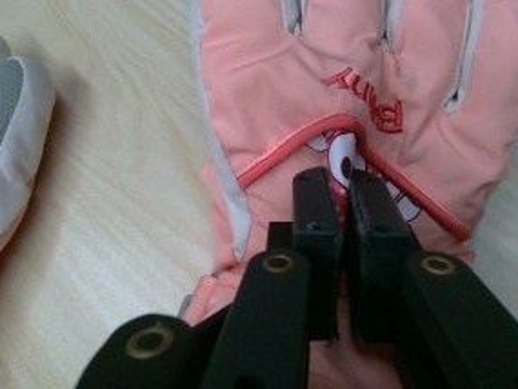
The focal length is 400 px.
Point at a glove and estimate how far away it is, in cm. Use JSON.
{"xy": [402, 79], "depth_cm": 12.0}
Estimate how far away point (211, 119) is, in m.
0.116
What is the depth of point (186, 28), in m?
0.188
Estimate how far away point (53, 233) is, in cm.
16.3
